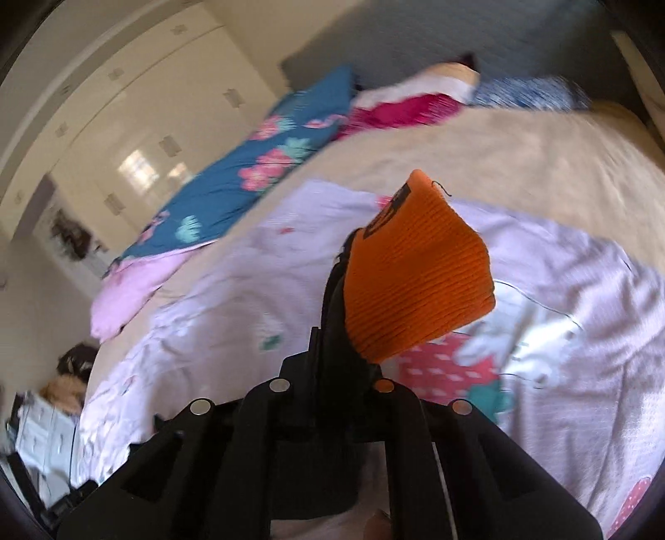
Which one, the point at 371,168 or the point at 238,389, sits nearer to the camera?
the point at 238,389

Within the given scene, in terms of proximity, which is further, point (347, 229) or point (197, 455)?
point (347, 229)

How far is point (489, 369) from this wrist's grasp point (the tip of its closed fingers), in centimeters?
13.7

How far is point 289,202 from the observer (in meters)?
0.630

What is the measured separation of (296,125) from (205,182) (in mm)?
424

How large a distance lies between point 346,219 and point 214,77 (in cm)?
266.6

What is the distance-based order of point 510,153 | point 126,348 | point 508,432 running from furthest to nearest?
point 126,348 → point 510,153 → point 508,432

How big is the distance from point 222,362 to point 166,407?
172 mm

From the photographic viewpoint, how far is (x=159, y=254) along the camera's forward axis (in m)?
0.923

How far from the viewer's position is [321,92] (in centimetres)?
95.8

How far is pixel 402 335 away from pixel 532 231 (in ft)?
0.808

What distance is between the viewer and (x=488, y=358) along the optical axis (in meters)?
0.171

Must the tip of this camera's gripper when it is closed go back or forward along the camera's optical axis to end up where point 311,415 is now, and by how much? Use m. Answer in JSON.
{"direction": "back", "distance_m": 0.061}

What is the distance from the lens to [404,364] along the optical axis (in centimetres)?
21.4

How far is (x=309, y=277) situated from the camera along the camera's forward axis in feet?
1.256

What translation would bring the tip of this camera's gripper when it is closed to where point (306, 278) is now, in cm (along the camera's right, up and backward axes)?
(-3.8, 2.7, -25.5)

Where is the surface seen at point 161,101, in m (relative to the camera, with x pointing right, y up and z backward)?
(-1.665, 1.684, -1.653)

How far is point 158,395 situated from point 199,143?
2466 mm

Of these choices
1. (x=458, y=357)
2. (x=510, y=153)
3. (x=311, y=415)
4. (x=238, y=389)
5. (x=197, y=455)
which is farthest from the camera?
(x=510, y=153)

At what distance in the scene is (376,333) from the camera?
70mm

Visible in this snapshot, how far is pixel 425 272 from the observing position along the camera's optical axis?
69 mm

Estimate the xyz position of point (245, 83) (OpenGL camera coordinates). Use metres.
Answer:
(-0.894, 1.976, -2.009)

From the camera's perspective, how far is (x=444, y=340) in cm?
20.7

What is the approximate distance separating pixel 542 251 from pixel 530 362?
0.378 ft

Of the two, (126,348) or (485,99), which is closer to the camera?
(485,99)

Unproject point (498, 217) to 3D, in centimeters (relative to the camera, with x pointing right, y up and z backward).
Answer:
(19.4, 6.4, -24.3)

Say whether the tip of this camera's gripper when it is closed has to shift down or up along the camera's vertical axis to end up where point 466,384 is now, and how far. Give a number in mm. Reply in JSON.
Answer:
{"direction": "down", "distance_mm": 52}
